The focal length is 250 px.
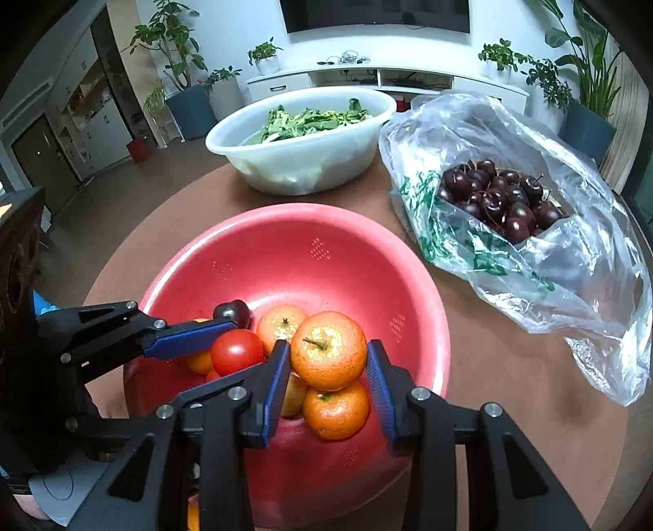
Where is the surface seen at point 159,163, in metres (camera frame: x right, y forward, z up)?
(-1.574, 1.766, 1.123)

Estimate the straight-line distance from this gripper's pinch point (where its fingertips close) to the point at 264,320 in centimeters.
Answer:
4.8

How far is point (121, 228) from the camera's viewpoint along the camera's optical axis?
1287 millimetres

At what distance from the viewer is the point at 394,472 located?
7.5 centimetres

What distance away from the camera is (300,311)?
155 mm

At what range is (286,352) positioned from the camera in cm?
10.8

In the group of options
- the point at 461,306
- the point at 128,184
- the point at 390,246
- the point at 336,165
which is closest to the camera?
the point at 390,246

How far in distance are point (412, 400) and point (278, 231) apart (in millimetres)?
142

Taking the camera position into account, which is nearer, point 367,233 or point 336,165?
point 367,233

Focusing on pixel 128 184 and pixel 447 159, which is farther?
pixel 128 184

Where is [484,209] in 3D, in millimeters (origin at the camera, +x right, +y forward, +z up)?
(136, 179, 64)

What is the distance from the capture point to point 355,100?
288mm

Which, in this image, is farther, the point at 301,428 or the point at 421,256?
the point at 421,256

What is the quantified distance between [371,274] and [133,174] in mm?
2879

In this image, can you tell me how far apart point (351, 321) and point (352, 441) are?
66 mm

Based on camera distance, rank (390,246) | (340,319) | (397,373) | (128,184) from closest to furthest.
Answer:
(397,373)
(340,319)
(390,246)
(128,184)

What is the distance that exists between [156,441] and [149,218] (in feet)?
1.257

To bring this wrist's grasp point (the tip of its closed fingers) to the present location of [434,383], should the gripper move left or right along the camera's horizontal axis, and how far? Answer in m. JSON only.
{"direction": "right", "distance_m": 0.044}

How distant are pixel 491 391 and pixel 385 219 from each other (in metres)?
0.176

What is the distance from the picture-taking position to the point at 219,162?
1.431 meters

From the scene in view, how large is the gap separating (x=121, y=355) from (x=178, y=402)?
5.1 centimetres

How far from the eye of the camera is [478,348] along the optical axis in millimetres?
150

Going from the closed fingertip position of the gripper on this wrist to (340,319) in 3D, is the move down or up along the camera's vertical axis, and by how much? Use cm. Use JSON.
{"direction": "up", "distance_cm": 1.9}

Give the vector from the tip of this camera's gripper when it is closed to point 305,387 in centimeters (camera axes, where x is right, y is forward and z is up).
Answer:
(-1.4, 0.7, -2.4)

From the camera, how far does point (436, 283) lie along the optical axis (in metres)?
0.184

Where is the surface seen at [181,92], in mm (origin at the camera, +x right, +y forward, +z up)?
(-1259, 1395, 1647)

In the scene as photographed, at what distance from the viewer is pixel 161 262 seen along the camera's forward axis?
0.250m
